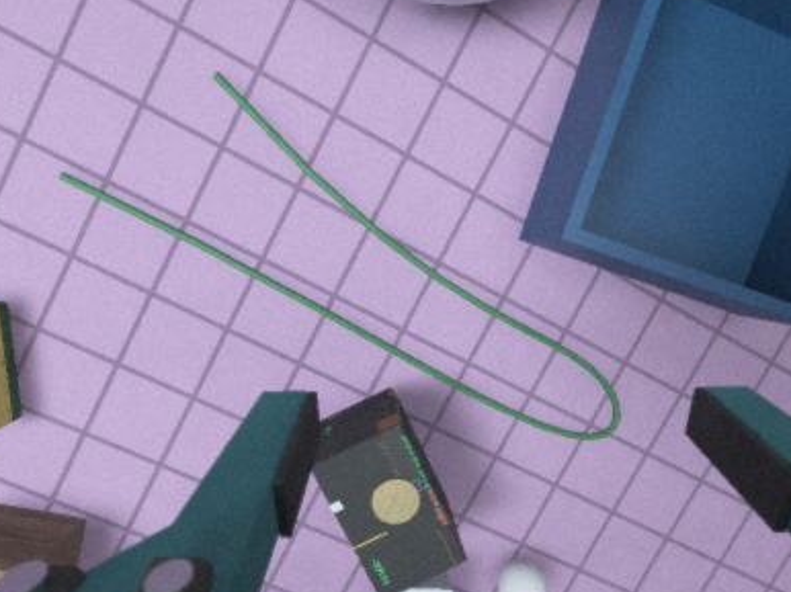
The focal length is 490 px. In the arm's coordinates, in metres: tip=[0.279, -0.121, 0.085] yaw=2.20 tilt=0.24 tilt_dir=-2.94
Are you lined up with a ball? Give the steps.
Ball: at (521, 586)
Spot straight below the gripper: (412, 302)
Offset right in the image ≈ 0.057 m
Offset up in the image ≈ -0.158 m
Image right, in the arm's axes = (cos(yaw), sin(yaw)) = (cos(2.20), sin(2.20)) = (-0.589, 0.808)
Image up, in the arm's axes = (-sin(yaw), cos(yaw)) = (-0.808, -0.589)
Move = offset right * image right + offset up * image up = 0.057 * (-0.589, 0.808) + (-0.158) * (-0.808, -0.589) = (0.094, 0.139) m
Goal = tip + move = (0.279, -0.121) + (0.094, 0.139) = (0.373, 0.018) m
Length of the move = sqrt(0.094^2 + 0.139^2) = 0.168 m
Lined up (within 0.02 m)? 0.168 >= 0.02, so no
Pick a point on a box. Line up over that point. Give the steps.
Box: at (351, 484)
Spot straight below the gripper: (412, 302)
Offset right in the image ≈ -0.034 m
Offset up in the image ≈ -0.073 m
Image right, in the arm's axes = (cos(yaw), sin(yaw)) = (cos(2.20), sin(2.20)) = (-0.589, 0.808)
Image up, in the arm's axes = (-sin(yaw), cos(yaw)) = (-0.808, -0.589)
Move = offset right * image right + offset up * image up = -0.034 * (-0.589, 0.808) + (-0.073) * (-0.808, -0.589) = (0.079, 0.016) m
Goal = tip + move = (0.279, -0.121) + (0.079, 0.016) = (0.358, -0.105) m
Length of the move = sqrt(0.079^2 + 0.016^2) = 0.081 m
Lined up before moving (within 0.02 m)? 0.081 >= 0.02, so no
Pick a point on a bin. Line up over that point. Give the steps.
Bin: at (742, 107)
Spot straight below the gripper: (412, 302)
Offset right in the image ≈ 0.185 m
Offset up in the image ≈ 0.104 m
Image right, in the arm's axes = (cos(yaw), sin(yaw)) = (cos(2.20), sin(2.20)) = (-0.589, 0.808)
Image up, in the arm's axes = (-sin(yaw), cos(yaw)) = (-0.808, -0.589)
Move = offset right * image right + offset up * image up = 0.185 * (-0.589, 0.808) + 0.104 * (-0.808, -0.589) = (-0.193, 0.088) m
Goal = tip + move = (0.279, -0.121) + (-0.193, 0.088) = (0.086, -0.033) m
Length of the move = sqrt((-0.193)^2 + 0.088^2) = 0.212 m
Lined up before moving (within 0.02 m)? 0.212 >= 0.02, so no
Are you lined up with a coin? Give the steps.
Coin: at (396, 500)
Spot straight below the gripper: (412, 302)
Offset right in the image ≈ -0.014 m
Offset up in the image ≈ -0.082 m
Image right, in the arm's axes = (cos(yaw), sin(yaw)) = (cos(2.20), sin(2.20)) = (-0.589, 0.808)
Image up, in the arm's axes = (-sin(yaw), cos(yaw)) = (-0.808, -0.589)
Move = offset right * image right + offset up * image up = -0.014 * (-0.589, 0.808) + (-0.082) * (-0.808, -0.589) = (0.075, 0.037) m
Goal = tip + move = (0.279, -0.121) + (0.075, 0.037) = (0.354, -0.084) m
Length of the move = sqrt(0.075^2 + 0.037^2) = 0.084 m
Lined up (within 0.02 m)? 0.084 >= 0.02, so no
